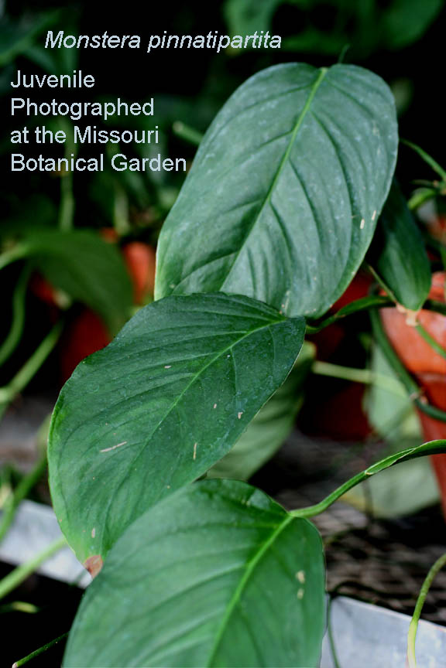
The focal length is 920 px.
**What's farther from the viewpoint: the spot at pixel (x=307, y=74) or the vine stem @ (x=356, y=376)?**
the vine stem @ (x=356, y=376)

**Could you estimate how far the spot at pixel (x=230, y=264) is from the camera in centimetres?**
35.8 centimetres

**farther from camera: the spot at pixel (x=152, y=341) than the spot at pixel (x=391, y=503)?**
nope

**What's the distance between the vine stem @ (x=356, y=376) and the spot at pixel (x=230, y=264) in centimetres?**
19.7 centimetres

